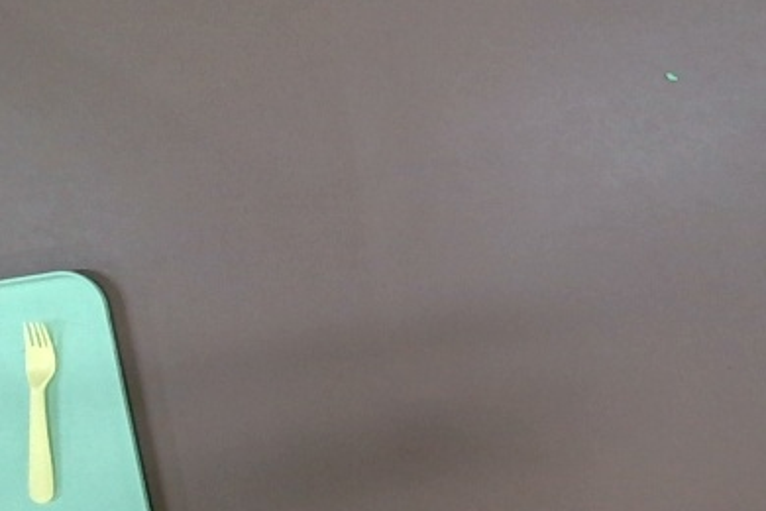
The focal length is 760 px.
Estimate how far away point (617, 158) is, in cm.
59.3
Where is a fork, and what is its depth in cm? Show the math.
Location: (40, 350)
Edge pixels: (39, 322), (46, 501)
Apparent size = √((46 - 39)² + (501 - 322)²) = 179 px
True size ≈ 15.6 cm
Distance = focal length · true size / apparent size = 760 · 15.6 / 179 = 66.2 cm
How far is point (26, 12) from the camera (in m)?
0.603
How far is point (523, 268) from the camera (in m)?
0.609
